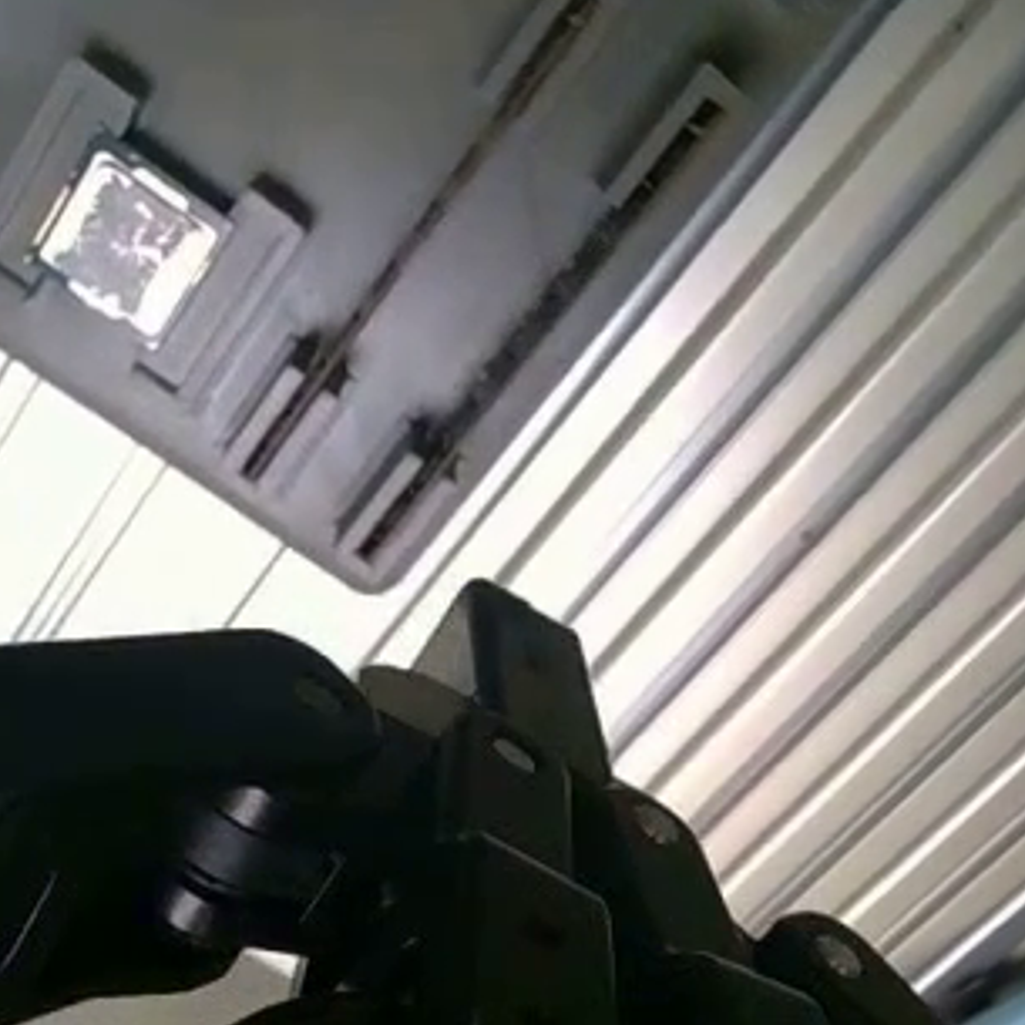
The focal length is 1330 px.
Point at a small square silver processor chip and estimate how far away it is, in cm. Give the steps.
Location: (129, 240)
Endpoints: (61, 197), (192, 285)
Span in pixels = √((192 - 61)² + (285 - 197)²) = 158 px
Physical span ≈ 3.6 cm
Distance = focal length × physical span / span in pixels = 1330 × 3.6 / 158 = 30.3 cm
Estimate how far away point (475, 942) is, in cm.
9.0
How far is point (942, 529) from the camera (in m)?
0.366
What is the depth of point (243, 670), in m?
0.112
